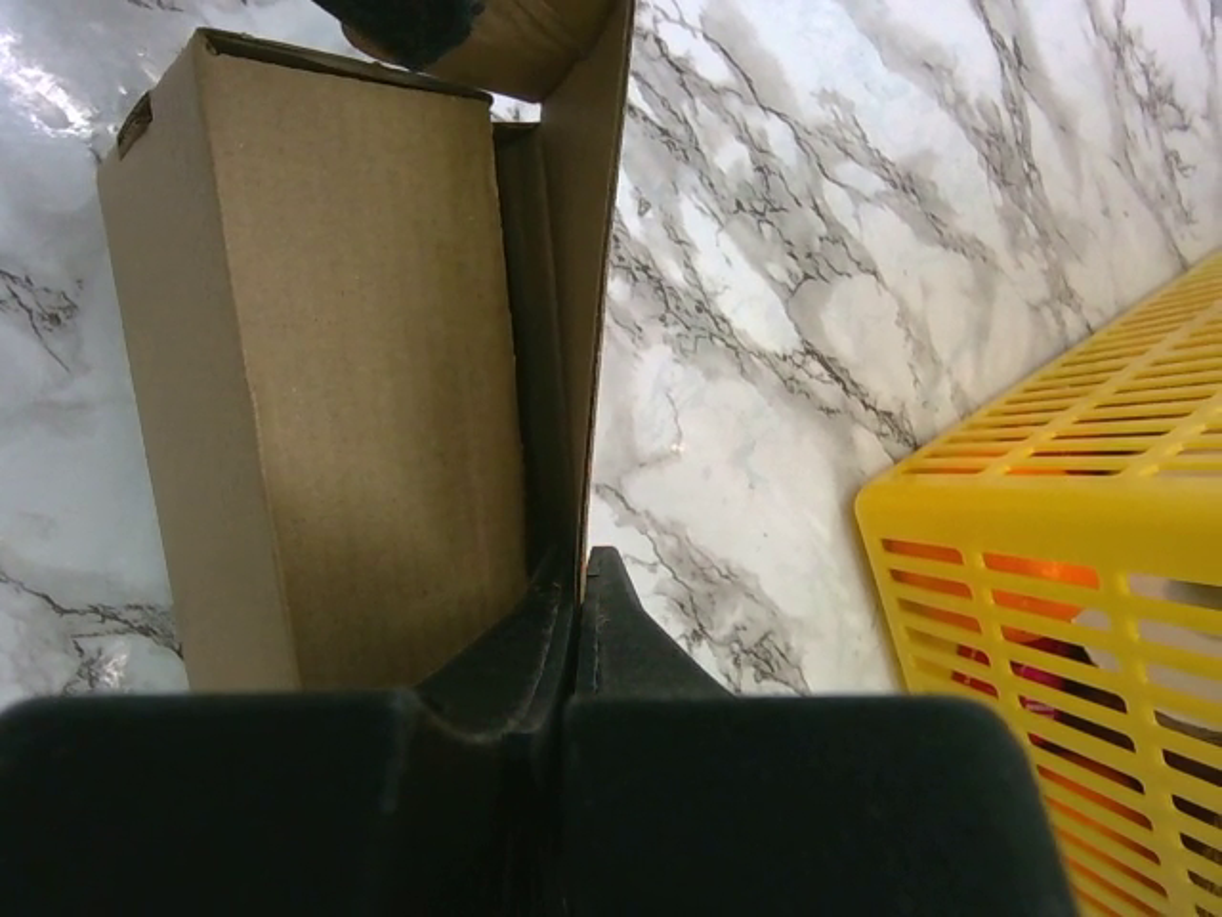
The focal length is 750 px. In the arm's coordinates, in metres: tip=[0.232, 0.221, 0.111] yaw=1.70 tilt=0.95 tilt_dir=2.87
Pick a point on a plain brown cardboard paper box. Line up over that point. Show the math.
Plain brown cardboard paper box: pixel (298, 593)
Spot straight below the gripper: (442, 519)
Offset right in the picture ~ -0.054 m
Offset up in the picture ~ -0.001 m
Picture right, in the arm's axes = (cos(yaw), sin(yaw)) = (cos(1.70), sin(1.70)) = (-0.129, 0.992)
Picture up, in the arm's axes = (-sin(yaw), cos(yaw)) = (-0.992, -0.129)
Move = offset right * picture right + offset up * picture up = -0.054 * (-0.129, 0.992) + (-0.001) * (-0.992, -0.129) = (0.008, -0.053) m
New position = tip + move = (0.232, 0.221) + (0.008, -0.053) = (0.240, 0.168) m
Distance to move = sqrt(0.008**2 + (-0.053)**2) = 0.054 m
Lined up before the move (within 0.02 m)? 0.054 >= 0.02, so no
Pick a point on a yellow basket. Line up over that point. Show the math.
Yellow basket: pixel (1045, 543)
Spot straight below the gripper: (442, 519)
Offset right in the picture ~ 0.159 m
Offset up in the picture ~ -0.009 m
Picture right, in the arm's axes = (cos(yaw), sin(yaw)) = (cos(1.70), sin(1.70)) = (-0.129, 0.992)
Picture up, in the arm's axes = (-sin(yaw), cos(yaw)) = (-0.992, -0.129)
Move = offset right * picture right + offset up * picture up = 0.159 * (-0.129, 0.992) + (-0.009) * (-0.992, -0.129) = (-0.012, 0.159) m
New position = tip + move = (0.232, 0.221) + (-0.012, 0.159) = (0.220, 0.380) m
Distance to move = sqrt((-0.012)**2 + 0.159**2) = 0.159 m
Lined up before the move (within 0.02 m)? 0.159 >= 0.02, so no
